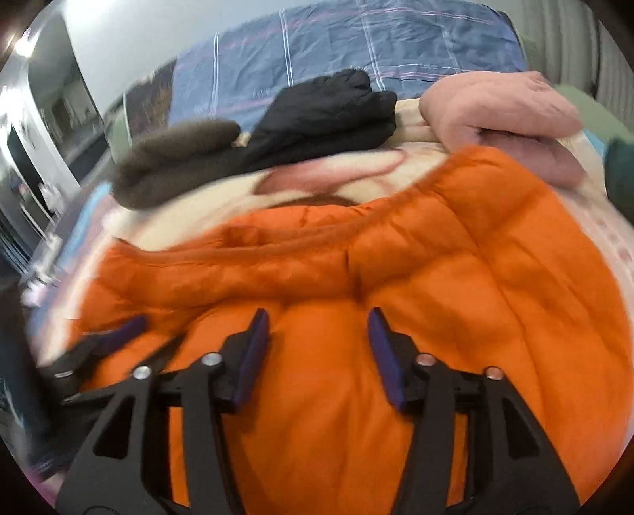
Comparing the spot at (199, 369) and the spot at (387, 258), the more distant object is the spot at (387, 258).
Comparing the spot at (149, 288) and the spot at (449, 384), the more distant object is the spot at (149, 288).
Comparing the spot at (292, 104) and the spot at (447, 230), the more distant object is the spot at (292, 104).
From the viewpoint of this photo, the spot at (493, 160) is 9.5 cm away.
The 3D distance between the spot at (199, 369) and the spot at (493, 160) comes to 15.9 cm.
